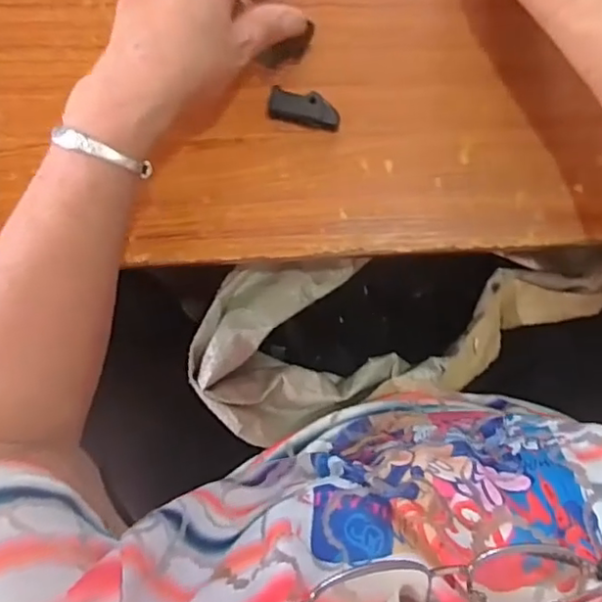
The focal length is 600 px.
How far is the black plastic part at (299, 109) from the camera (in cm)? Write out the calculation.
Endpoints: (267, 102), (339, 115)
Real span ≈ 5.1 cm
Span in the image = sqrt((339 - 267)^2 + (115 - 102)^2) = 73 px
Distance = focal length * real span / span in the image = 600 * 5.1 / 73 = 41.9 cm
